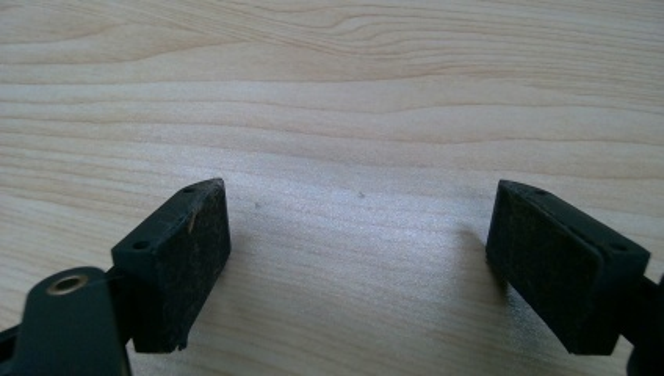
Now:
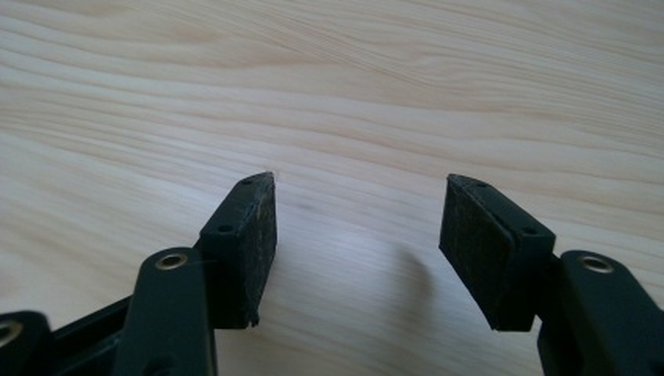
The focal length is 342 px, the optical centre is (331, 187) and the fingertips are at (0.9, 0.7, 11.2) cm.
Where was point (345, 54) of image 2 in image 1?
[255, 28]
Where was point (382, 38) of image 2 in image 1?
[300, 5]
